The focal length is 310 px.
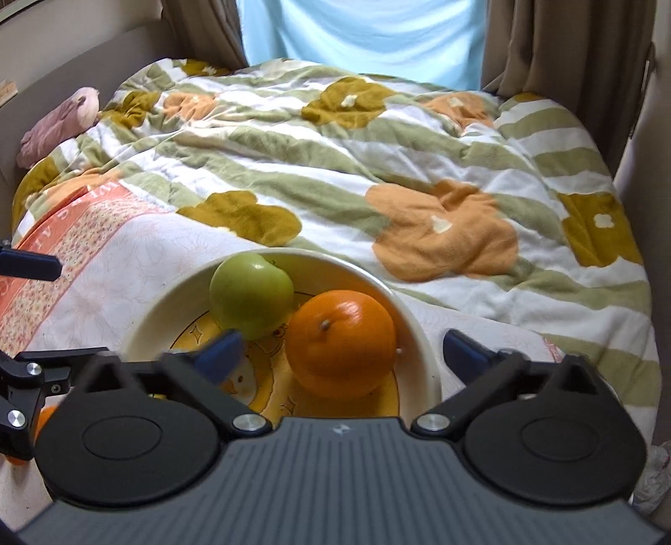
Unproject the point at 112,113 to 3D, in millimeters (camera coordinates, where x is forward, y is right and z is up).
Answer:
(851, -853, 543)

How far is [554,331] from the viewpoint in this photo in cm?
35.1

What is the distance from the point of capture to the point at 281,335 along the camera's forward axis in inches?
7.96

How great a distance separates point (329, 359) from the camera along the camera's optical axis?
14.5cm

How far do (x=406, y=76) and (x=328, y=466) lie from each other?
1.387 meters

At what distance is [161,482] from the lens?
3.5cm

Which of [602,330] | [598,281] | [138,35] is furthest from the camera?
[138,35]

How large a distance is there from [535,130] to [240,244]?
0.803 meters

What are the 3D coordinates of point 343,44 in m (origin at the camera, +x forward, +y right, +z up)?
(1.146, 0.018, 0.940)

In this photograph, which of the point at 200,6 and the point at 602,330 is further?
the point at 200,6

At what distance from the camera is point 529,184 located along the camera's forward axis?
1.706 ft

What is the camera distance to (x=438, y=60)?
104.4 centimetres

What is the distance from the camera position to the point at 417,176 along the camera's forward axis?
1.939 ft

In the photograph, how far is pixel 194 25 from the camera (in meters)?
1.097

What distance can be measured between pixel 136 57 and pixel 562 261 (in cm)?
174.3

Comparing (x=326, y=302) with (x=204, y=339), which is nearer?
(x=326, y=302)

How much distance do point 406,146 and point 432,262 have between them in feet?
0.934

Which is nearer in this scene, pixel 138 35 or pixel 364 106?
pixel 364 106

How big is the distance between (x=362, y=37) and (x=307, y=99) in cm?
57.7

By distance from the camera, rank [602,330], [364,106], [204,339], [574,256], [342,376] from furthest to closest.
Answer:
[364,106]
[574,256]
[602,330]
[204,339]
[342,376]

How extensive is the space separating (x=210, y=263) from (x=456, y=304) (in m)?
0.347

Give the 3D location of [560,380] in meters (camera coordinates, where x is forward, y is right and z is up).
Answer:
(0.065, 0.061, -0.034)

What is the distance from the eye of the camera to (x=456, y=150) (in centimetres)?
60.2
